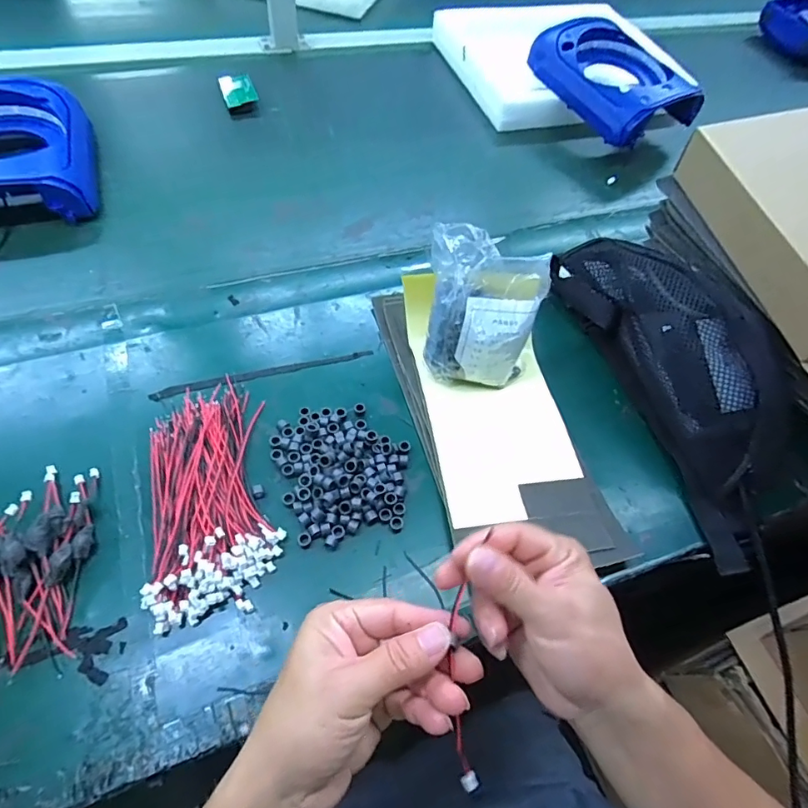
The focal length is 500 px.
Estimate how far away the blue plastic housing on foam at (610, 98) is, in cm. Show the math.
Endpoints: (550, 26), (686, 125)
Physical size ≈ 24.9 cm
Size in pixels = √((686 − 550)² + (125 − 26)²) = 168 px
Distance = focal length × physical size / size in pixels = 500 × 24.9 / 168 = 74.1 cm
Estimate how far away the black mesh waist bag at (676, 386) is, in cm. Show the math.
Endpoints: (561, 254), (748, 569)
Physical size ≈ 33.0 cm
Size in pixels = √((748 − 561)² + (569 − 254)²) = 366 px
Distance = focal length × physical size / size in pixels = 500 × 33.0 / 366 = 45.1 cm
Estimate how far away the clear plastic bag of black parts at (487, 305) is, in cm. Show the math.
Endpoints: (481, 228), (482, 386)
Physical size ≈ 13.8 cm
Size in pixels = √((482 − 481)² + (386 − 228)²) = 158 px
Distance = focal length × physical size / size in pixels = 500 × 13.8 / 158 = 43.7 cm
